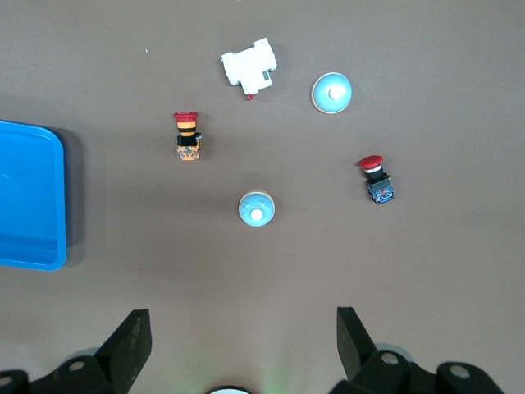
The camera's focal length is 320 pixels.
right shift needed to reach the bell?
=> yes
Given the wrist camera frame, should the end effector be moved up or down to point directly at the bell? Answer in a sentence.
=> In the wrist camera image, pointing straight at the bell requires the gripper to move up.
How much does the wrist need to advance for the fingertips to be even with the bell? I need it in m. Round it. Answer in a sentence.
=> The bell lies ahead of the gripper tips, along the gripper axis, by 0.34 m.
